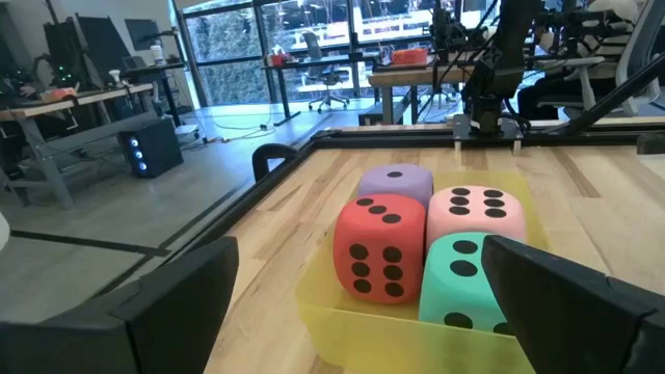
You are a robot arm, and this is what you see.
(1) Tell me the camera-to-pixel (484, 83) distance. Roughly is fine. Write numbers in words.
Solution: Twenty-four inches.
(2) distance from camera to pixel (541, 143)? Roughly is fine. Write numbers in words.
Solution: Twenty-five inches.
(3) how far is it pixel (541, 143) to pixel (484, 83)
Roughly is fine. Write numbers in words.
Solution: Six inches.
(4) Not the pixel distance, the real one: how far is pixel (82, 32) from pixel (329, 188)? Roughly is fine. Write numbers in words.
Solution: One hundred fifty-six inches.
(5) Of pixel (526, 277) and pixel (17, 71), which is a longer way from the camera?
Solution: Pixel (17, 71).
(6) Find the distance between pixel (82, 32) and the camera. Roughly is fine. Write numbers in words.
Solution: One hundred twenty-nine inches.
